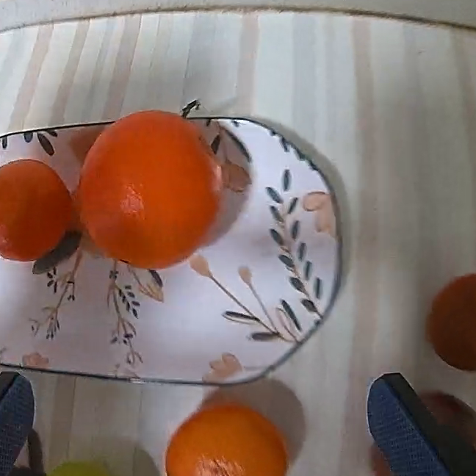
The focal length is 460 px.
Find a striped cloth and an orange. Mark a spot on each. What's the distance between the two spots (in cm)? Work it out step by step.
Striped cloth: at (473, 153), depth ≈ 26.7 cm
Orange: at (150, 180), depth ≈ 21.5 cm
Offset in the image plane ≈ 21.5 cm
Depth offset = 26.7 - 21.5 = 5.2 cm
Distance = sqrt(offset in the image plane^2 + depth offset^2) = sqrt(21.5^2 + 5.2^2) = 22.1 cm
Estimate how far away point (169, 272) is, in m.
0.273
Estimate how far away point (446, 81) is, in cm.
28.1
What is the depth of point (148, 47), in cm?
32.4
